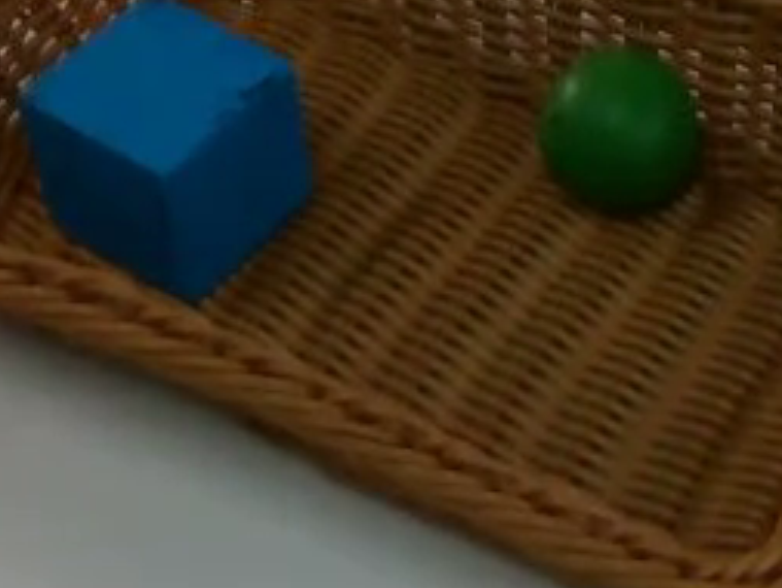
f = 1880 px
[request] Which should a helper touch first if told to work through the objects from right to left in this photo, the blue cube @ column 168, row 147 or the green ball?
[reply] The green ball.
[request] If a crop box centered on the blue cube @ column 168, row 147 were slid until it was centered on the green ball, would it slide right or left?
[reply] Right.
[request] Suppose a camera move to centre the basket @ column 684, row 403 is too large. Which side of centre will the basket @ column 684, row 403 end up on, left or right?
[reply] Left.
[request] Would you advise leaving a smaller empty area for the basket @ column 684, row 403 than for the green ball on a desk?
[reply] No.
